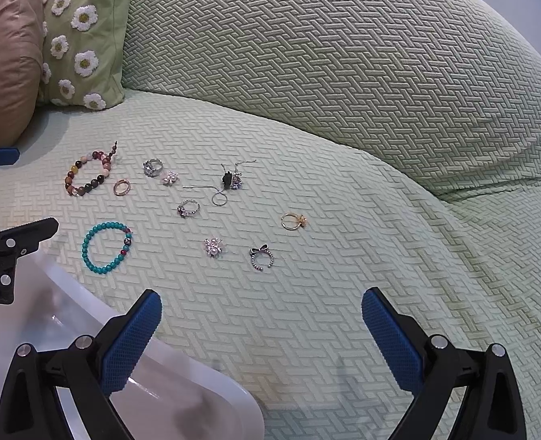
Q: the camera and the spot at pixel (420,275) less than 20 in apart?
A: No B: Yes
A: B
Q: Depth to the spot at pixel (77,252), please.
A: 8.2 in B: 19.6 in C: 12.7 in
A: A
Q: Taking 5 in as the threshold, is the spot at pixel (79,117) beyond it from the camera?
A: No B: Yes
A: B
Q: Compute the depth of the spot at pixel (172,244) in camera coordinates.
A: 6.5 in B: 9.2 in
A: B
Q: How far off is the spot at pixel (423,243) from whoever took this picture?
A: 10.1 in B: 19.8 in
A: A
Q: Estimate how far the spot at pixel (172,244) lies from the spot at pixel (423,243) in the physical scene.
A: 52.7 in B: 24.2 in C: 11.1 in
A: C
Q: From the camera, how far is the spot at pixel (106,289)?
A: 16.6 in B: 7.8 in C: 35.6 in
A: B
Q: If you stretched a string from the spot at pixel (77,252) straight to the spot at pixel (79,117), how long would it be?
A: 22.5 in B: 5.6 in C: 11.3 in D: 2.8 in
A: C
